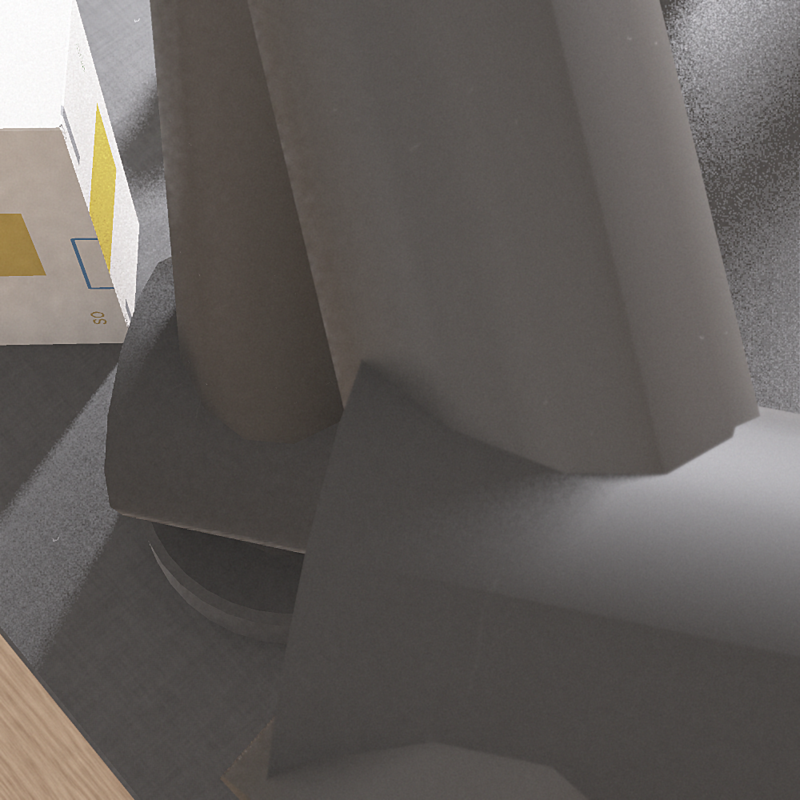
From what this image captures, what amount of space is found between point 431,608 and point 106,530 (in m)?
0.44

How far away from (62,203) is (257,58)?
21.2 centimetres

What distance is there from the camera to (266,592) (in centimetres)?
63.8

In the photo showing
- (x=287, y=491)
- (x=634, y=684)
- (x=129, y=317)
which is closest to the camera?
(x=634, y=684)

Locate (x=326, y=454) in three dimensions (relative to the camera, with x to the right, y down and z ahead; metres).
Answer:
(-0.026, 0.019, 0.558)

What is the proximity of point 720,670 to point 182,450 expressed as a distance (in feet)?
1.09

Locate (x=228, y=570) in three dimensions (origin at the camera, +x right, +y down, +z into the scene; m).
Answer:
(-0.071, 0.070, 0.642)

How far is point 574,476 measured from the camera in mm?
274

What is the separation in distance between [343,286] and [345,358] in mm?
15

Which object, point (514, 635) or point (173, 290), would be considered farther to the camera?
point (173, 290)

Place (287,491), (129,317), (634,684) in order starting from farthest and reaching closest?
(129,317)
(287,491)
(634,684)

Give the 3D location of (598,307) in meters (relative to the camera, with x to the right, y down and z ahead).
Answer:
(0.035, -0.016, 0.277)

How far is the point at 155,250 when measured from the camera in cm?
74.5

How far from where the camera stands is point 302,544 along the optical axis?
23.08 inches

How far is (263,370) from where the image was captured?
1.735 ft

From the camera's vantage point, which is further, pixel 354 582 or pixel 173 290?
pixel 173 290

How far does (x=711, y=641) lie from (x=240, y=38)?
229 millimetres

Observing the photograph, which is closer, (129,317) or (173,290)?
(173,290)

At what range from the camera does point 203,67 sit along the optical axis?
0.43 metres

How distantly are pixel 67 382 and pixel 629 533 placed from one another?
487 mm

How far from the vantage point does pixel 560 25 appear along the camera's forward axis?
0.915 ft

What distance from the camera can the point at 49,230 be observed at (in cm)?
63.1

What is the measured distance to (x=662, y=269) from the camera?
11.15 inches
